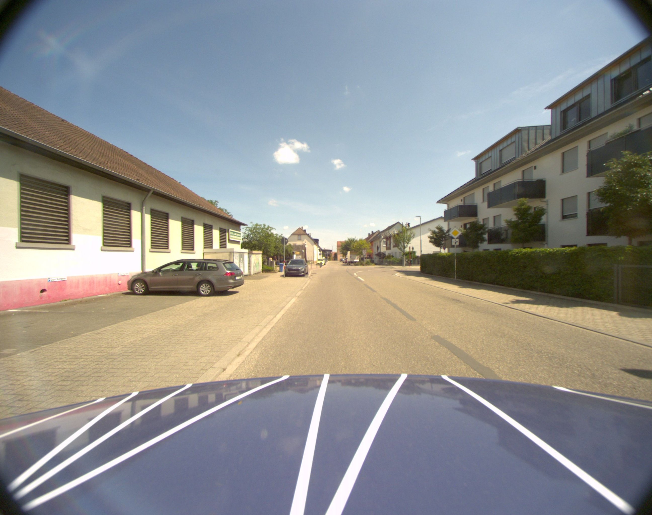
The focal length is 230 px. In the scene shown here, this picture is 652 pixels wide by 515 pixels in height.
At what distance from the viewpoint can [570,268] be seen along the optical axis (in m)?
8.37

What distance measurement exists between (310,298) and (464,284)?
9.49 m

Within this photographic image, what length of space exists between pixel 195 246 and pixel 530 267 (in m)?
18.6

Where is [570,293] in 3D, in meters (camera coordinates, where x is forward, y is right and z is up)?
(8.33, 8.86, -1.20)

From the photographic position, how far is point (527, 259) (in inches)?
399

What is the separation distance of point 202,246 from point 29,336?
12.0 metres

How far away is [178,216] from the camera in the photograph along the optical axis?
45.2 ft

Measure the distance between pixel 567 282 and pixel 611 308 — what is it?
5.56 ft

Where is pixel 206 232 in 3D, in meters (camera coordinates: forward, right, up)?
(17.26, -9.09, 2.04)

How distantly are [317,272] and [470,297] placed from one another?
682 inches

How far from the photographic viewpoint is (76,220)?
8.25m

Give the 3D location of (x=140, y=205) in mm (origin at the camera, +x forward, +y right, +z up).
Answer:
(10997, -8977, 2639)

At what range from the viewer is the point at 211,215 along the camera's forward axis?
16.9m

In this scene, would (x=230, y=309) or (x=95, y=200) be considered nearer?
(x=230, y=309)

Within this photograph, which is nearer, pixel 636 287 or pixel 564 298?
pixel 636 287

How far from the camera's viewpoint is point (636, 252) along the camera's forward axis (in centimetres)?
690

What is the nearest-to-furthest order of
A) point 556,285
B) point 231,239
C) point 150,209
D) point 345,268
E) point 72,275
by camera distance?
point 72,275 < point 556,285 < point 150,209 < point 231,239 < point 345,268

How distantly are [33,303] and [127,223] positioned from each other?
177 inches

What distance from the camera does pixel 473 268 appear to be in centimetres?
1394

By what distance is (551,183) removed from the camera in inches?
561

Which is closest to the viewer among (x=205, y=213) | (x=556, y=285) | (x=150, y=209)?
(x=556, y=285)

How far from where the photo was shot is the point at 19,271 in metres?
6.75

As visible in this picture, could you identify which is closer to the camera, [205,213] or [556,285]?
[556,285]
